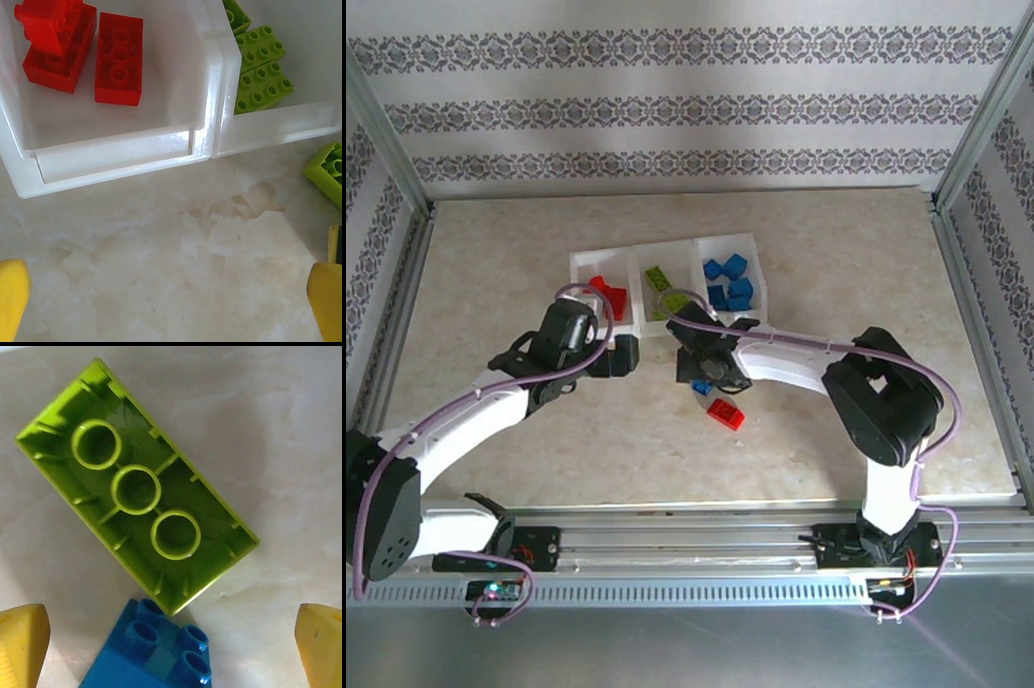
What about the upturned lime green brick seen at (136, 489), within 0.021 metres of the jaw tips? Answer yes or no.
No
